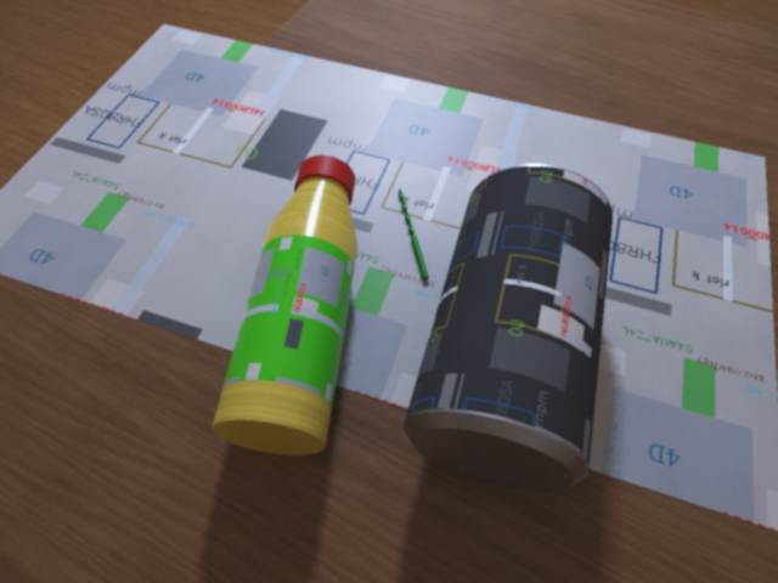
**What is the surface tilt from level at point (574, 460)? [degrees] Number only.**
63

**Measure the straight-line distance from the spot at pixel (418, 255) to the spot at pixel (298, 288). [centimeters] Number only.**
8.0

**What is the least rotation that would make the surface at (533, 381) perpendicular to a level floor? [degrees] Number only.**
81

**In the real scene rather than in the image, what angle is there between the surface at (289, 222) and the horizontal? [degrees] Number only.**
19

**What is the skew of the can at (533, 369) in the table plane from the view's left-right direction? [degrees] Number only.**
73

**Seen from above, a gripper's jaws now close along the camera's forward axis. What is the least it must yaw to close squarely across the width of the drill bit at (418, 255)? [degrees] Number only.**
78

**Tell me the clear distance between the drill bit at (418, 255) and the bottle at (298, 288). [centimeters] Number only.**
2.8

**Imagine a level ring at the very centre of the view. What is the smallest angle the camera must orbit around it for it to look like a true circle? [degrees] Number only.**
32

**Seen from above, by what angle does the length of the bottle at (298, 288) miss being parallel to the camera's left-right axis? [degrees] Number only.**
84

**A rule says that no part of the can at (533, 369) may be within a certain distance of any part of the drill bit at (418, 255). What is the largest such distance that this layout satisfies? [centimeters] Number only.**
2.0

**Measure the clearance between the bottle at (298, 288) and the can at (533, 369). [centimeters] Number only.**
3.0

